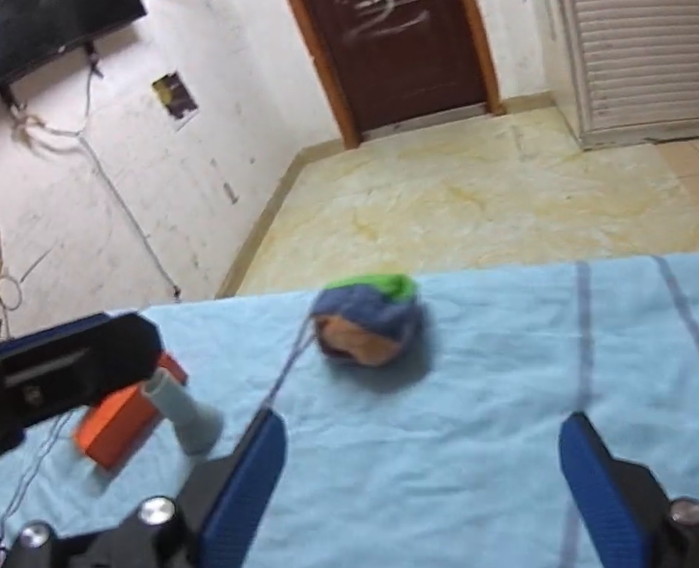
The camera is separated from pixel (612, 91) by 152.0 centimeters.
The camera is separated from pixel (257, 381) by 27.0 centimeters.
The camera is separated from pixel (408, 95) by 236.8 centimeters.
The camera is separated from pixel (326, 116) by 250.6 centimeters.
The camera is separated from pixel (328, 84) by 234.7 centimeters.
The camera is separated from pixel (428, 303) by 25.8 centimeters.
